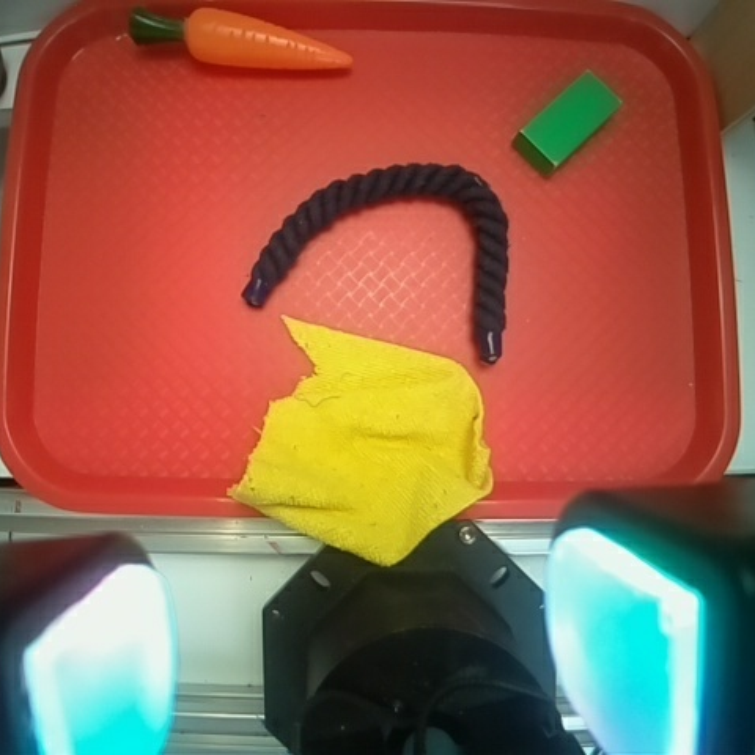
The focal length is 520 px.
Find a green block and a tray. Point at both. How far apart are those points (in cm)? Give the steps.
Green block: at (570, 121), depth ≈ 28.7 cm
Tray: at (125, 313), depth ≈ 28.3 cm
Difference in the image plane ≈ 27.3 cm
Depth difference = 28.7 − 28.3 = 0.4 cm
Distance = √(difference in the image plane² + depth difference²) = √(27.3² + 0.4²) = 27.3 cm
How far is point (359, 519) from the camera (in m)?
0.247
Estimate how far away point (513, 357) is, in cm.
28.6
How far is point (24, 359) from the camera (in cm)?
27.6
